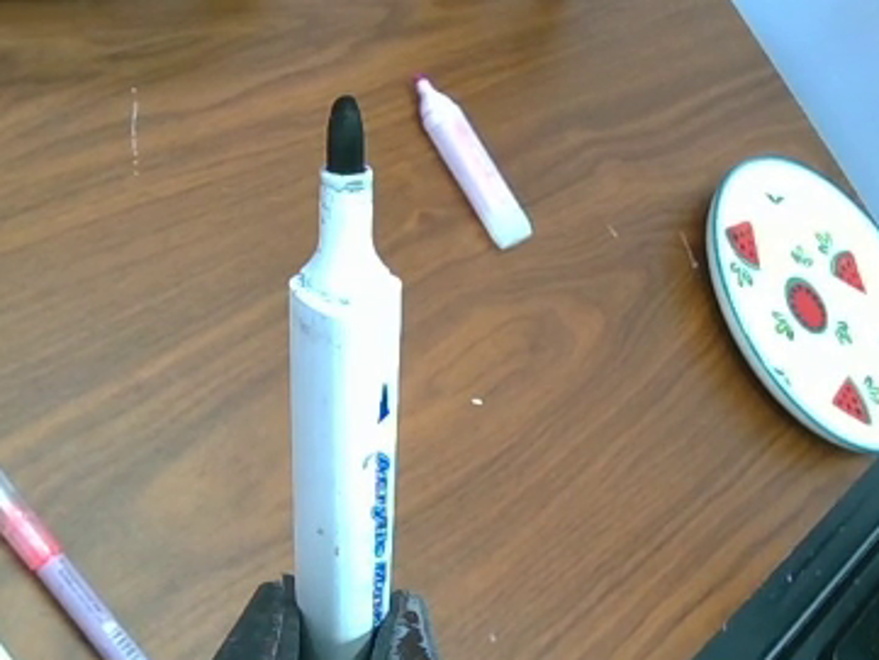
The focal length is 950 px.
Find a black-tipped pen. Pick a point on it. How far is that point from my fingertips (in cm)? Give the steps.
Where the fingertips would meet: pixel (342, 608), depth ≈ 14.8 cm
Black-tipped pen: pixel (344, 420), depth ≈ 10.7 cm
Forward = object depth − fingertip depth = 10.7 − 14.8 = -4.1 cm
Right of the fingertips ≈ 0.2 cm
Down from the fingertips ≈ -2.8 cm
Distance = √(forward² + right² + down²) = √((-4.1)² + 0.2² + (-2.8)²) = 5.0 cm
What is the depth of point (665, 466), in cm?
49.9
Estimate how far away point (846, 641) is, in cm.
51.0
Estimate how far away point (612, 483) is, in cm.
47.5
